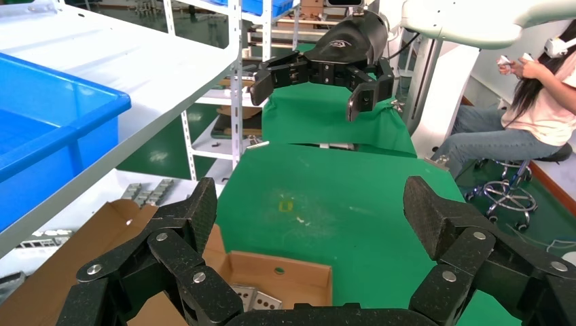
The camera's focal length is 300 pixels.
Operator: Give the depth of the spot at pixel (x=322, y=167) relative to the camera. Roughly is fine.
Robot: around 83 cm
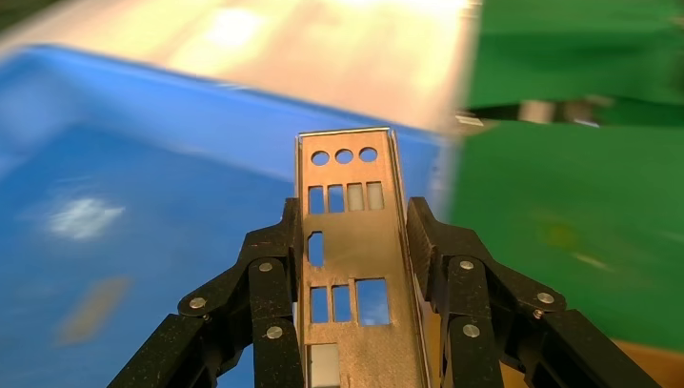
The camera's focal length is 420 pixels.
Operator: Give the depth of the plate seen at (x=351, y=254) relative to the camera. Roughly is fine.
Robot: around 16 cm
